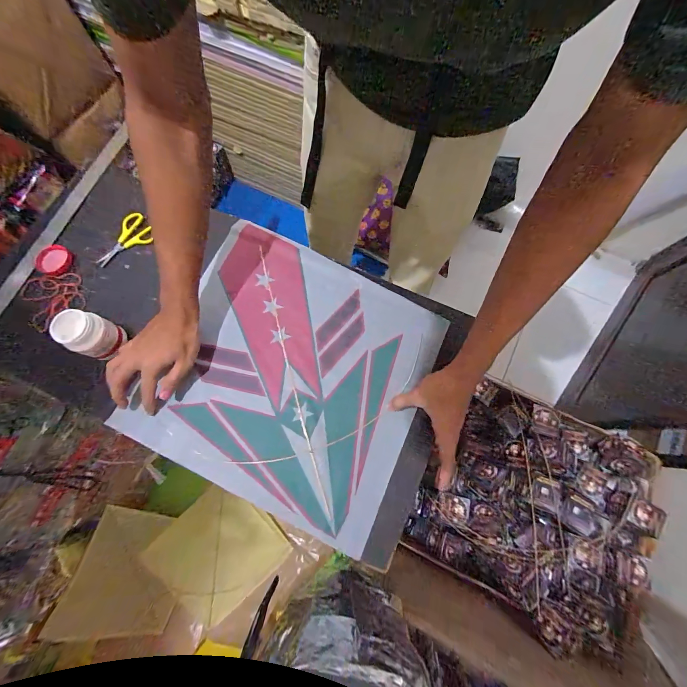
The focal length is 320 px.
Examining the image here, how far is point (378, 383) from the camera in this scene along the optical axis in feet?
1.626

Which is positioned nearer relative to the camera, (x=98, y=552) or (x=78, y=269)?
(x=78, y=269)

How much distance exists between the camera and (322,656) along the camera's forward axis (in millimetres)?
316

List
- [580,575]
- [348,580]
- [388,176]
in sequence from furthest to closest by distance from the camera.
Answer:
1. [580,575]
2. [388,176]
3. [348,580]

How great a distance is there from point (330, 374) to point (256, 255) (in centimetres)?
24.6

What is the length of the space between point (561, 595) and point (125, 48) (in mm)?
1067

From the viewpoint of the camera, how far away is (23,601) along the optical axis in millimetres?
758

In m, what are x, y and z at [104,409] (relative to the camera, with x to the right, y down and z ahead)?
(-0.589, 0.163, 0.784)

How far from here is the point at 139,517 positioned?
93.8 centimetres

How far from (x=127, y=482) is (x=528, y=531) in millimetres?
1021

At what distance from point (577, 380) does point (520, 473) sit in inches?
29.48

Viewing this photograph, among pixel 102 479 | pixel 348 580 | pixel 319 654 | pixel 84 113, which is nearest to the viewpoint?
pixel 319 654

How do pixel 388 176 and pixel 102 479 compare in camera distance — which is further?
pixel 102 479

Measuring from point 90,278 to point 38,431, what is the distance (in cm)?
34.4

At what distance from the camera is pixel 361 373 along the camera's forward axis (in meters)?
0.499

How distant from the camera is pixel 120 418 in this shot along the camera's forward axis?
0.471m

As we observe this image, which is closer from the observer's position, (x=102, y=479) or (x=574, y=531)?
(x=574, y=531)

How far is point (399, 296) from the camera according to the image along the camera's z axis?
53.3 cm

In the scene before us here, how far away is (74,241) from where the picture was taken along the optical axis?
0.560 metres

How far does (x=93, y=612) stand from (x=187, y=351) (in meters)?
0.977

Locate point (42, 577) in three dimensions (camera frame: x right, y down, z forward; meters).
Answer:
(-0.745, 0.579, 0.790)

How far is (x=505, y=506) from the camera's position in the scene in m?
0.702

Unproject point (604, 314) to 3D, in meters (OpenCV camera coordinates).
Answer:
(1.104, -0.122, 1.348)
